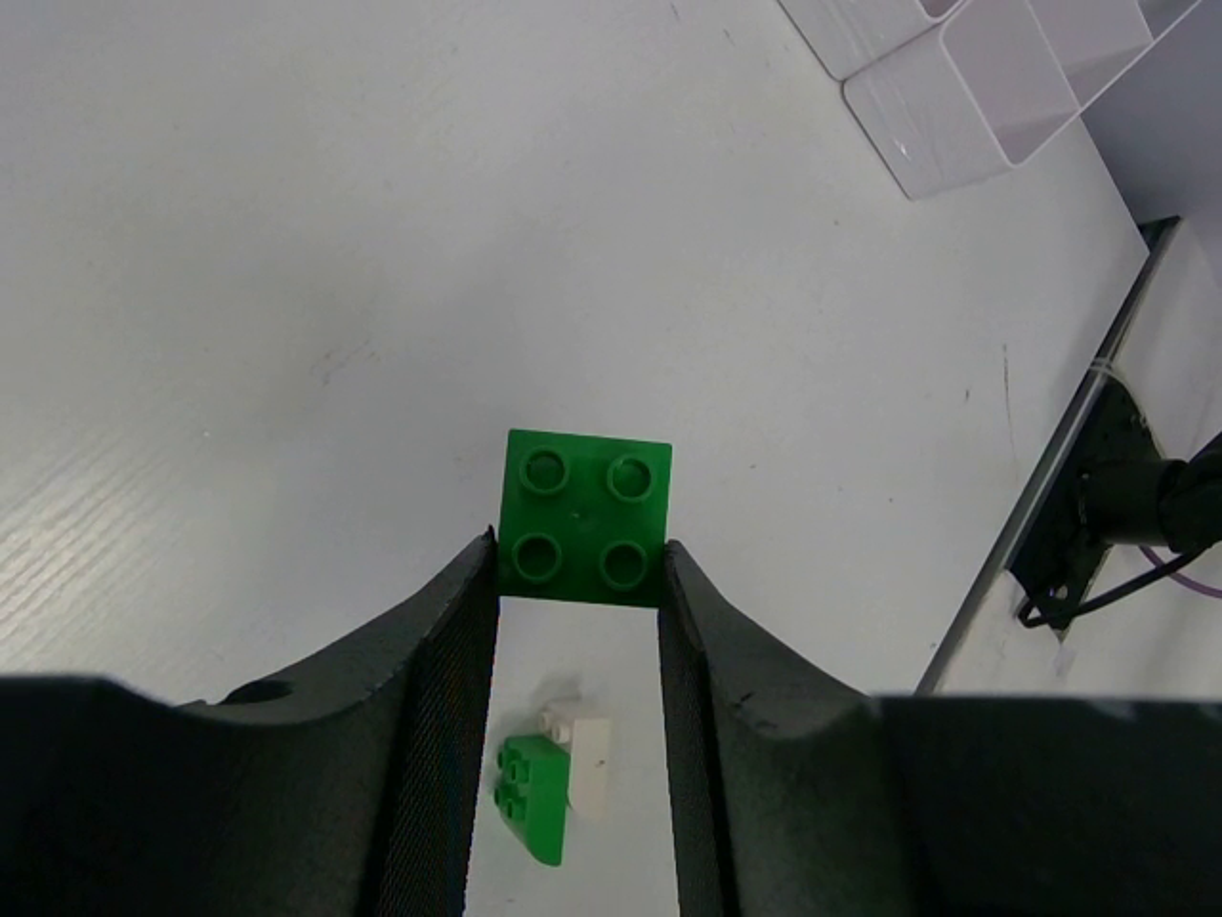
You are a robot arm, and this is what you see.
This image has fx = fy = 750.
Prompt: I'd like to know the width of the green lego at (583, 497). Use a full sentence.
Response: To grasp the green lego at (583, 497), the gripper must open about 1.2 inches.

